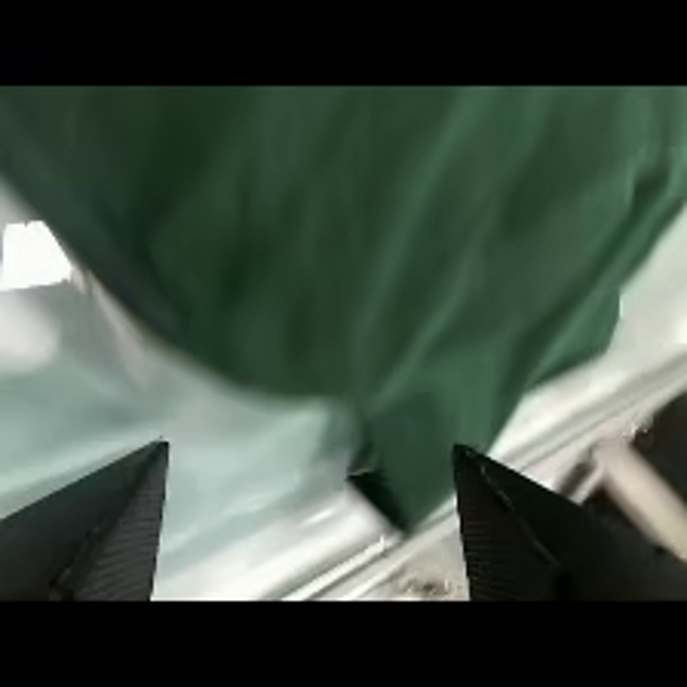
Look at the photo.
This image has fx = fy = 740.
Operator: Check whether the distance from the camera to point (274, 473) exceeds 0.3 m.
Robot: no
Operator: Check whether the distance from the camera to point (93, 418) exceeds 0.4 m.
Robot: no
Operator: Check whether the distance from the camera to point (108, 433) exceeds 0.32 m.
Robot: no
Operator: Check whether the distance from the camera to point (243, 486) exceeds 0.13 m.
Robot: yes
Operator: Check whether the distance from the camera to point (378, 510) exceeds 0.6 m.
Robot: no
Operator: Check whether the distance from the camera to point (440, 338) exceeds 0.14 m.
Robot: yes
